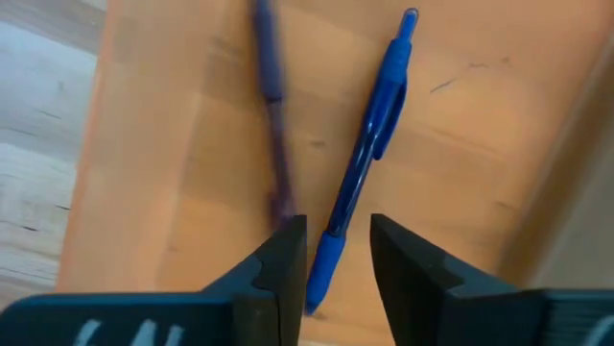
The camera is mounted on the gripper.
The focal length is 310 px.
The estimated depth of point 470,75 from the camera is 0.14 meters.
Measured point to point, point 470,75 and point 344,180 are 0.08 meters apart.
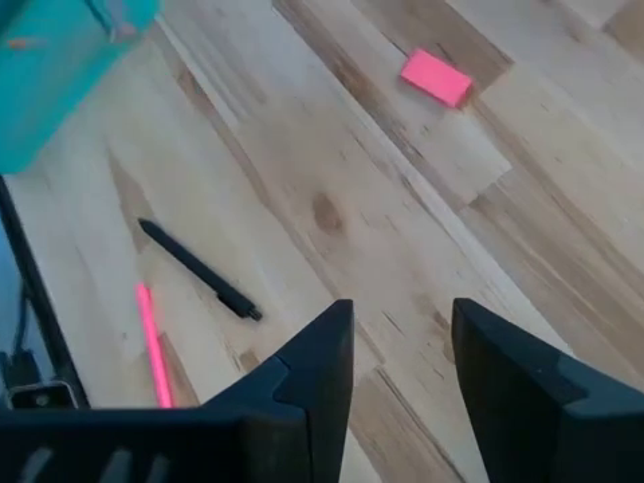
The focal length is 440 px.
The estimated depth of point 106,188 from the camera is 0.40 meters.
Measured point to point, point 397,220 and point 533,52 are 0.13 meters apart.
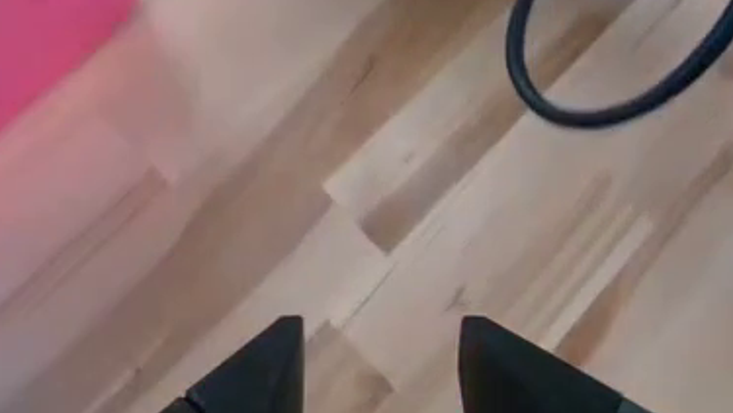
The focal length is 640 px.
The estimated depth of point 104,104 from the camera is 0.27 meters.
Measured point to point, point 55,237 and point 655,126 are 0.30 meters apart.
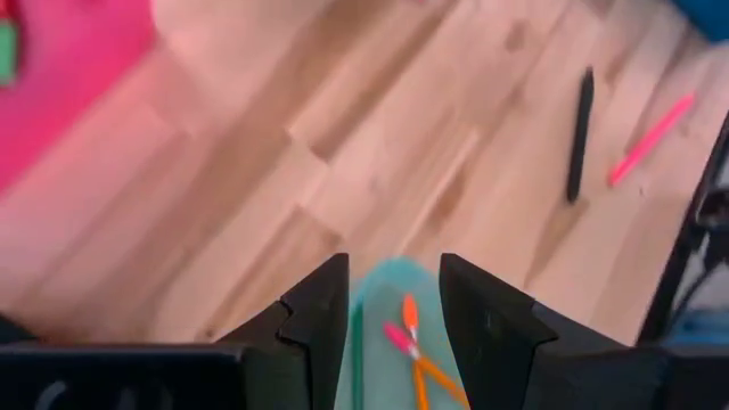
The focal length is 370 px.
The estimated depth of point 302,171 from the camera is 0.28 meters.
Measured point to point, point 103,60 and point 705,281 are 0.56 meters apart.
